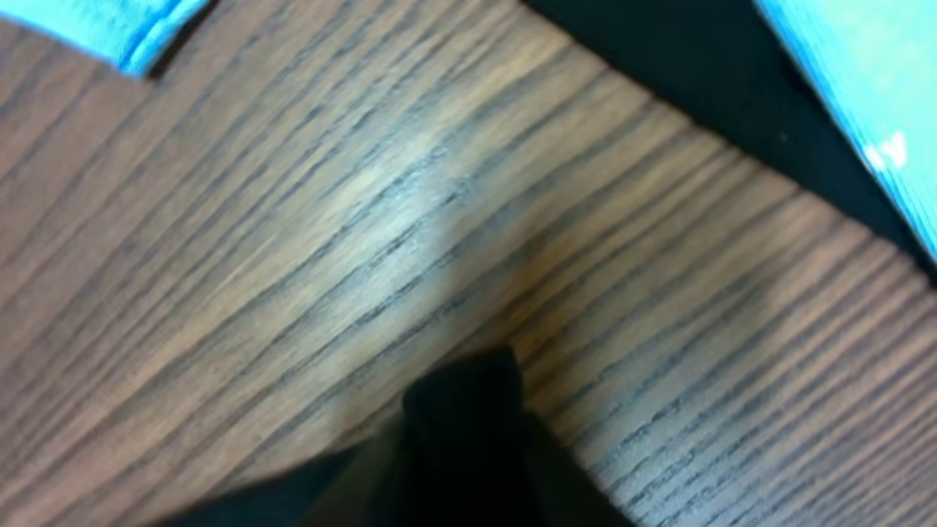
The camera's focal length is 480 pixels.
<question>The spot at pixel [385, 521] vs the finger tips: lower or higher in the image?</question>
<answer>lower</answer>
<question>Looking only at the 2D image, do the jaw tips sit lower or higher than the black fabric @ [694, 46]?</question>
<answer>lower</answer>
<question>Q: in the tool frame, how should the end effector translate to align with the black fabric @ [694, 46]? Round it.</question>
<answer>right 4 centimetres, up 7 centimetres</answer>
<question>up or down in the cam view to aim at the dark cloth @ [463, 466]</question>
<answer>down</answer>
